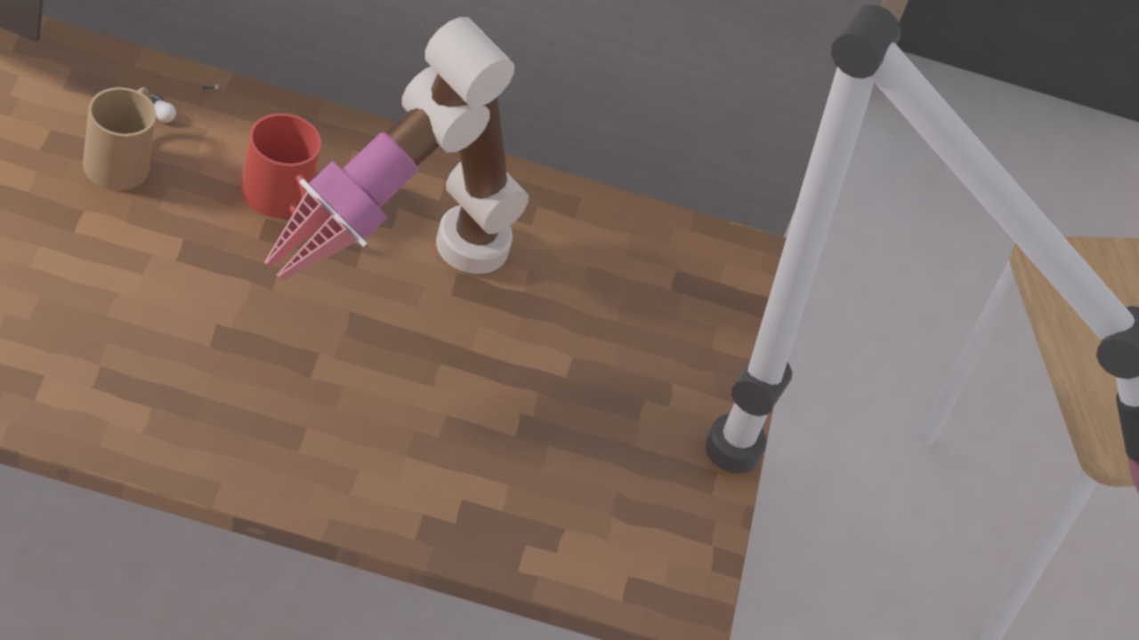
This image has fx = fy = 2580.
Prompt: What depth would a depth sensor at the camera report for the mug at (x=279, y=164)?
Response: It's roughly 309 cm from the lens.

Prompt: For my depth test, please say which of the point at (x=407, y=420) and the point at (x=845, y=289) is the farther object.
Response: the point at (x=845, y=289)

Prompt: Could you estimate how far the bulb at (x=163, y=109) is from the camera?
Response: Looks like 321 cm.

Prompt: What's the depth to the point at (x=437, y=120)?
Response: I'd say 290 cm.

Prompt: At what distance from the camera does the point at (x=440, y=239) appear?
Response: That's 316 cm.

